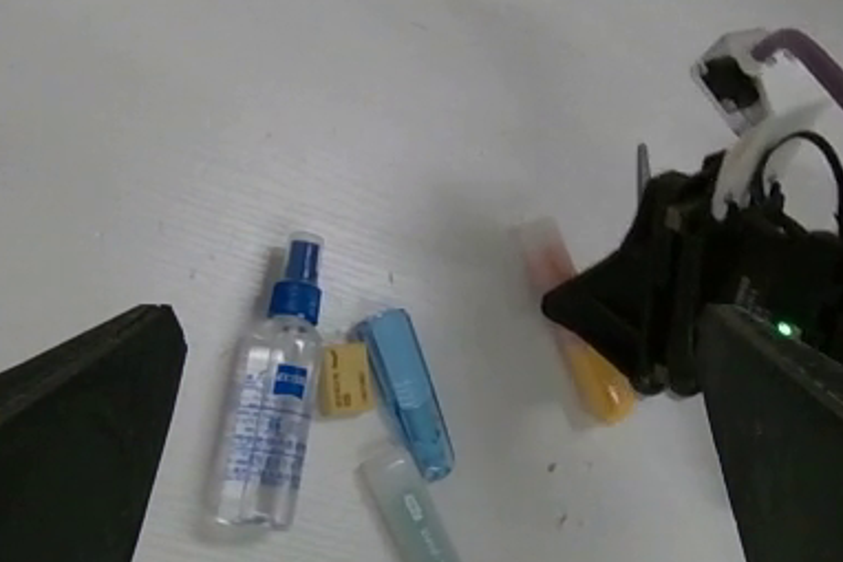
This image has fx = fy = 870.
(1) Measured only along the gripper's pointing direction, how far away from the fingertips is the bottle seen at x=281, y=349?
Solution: 4.4 in
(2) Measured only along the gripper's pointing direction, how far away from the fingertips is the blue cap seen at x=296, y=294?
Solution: 5.5 in
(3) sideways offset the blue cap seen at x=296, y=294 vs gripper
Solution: left 2.8 in
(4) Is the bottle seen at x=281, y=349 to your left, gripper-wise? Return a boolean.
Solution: true
